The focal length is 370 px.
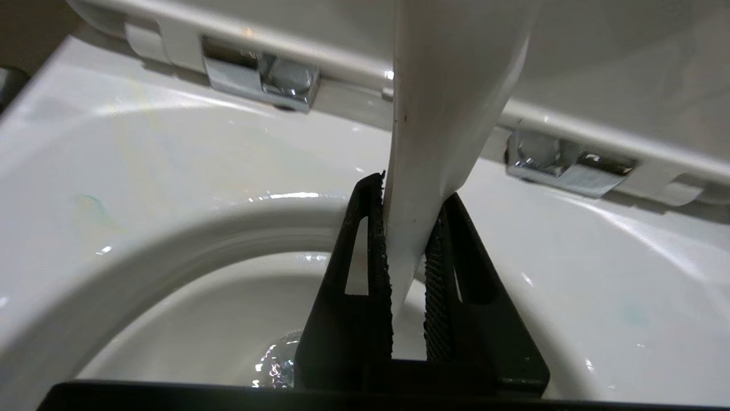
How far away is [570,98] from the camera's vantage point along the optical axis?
0.168 meters

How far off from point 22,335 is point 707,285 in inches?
13.13

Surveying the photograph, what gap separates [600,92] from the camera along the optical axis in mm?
163

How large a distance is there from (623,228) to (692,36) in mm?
104

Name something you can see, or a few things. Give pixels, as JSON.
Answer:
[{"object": "toilet brush", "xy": [439, 115]}]

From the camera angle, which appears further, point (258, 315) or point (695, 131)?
point (258, 315)

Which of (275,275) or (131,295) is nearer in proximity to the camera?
(131,295)

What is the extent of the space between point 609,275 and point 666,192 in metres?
0.056

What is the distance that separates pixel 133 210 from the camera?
0.174m

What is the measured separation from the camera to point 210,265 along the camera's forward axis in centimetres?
21.3

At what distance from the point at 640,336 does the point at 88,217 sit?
0.901 ft

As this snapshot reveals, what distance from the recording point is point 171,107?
7.87 inches

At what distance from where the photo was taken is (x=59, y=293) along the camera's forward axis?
0.157m

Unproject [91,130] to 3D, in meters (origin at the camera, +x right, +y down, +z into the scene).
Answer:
(-0.143, -0.039, 0.187)

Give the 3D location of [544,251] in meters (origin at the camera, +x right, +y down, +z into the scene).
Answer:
(0.095, 0.024, 0.193)

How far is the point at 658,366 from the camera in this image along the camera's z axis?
0.578ft

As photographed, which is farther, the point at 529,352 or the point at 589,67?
the point at 589,67

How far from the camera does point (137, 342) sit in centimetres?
21.4
